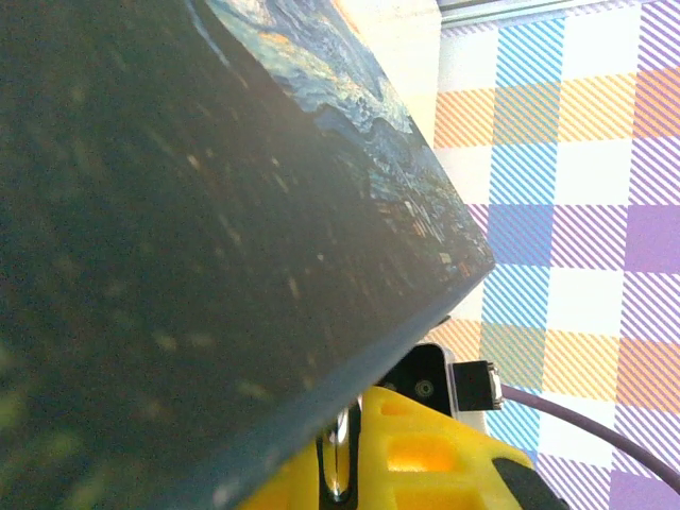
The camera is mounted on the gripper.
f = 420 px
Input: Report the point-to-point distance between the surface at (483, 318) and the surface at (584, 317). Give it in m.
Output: 0.132m
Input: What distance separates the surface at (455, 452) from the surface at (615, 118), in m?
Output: 0.648m
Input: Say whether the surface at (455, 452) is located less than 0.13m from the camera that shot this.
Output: Yes
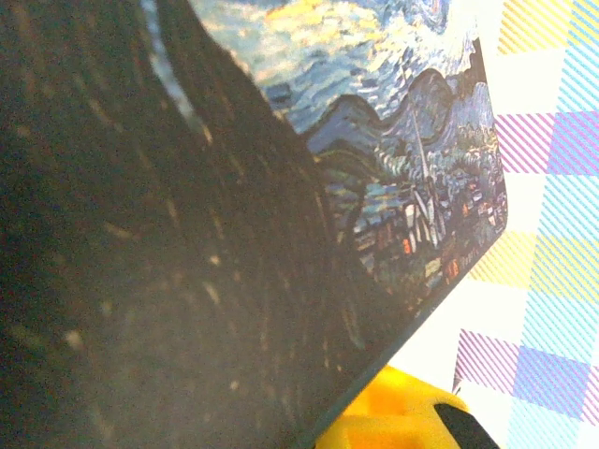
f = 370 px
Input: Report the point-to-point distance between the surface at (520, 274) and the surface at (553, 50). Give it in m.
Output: 0.328m
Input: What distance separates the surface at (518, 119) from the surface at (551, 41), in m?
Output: 0.110m
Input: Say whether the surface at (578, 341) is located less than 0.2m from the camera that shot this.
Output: No
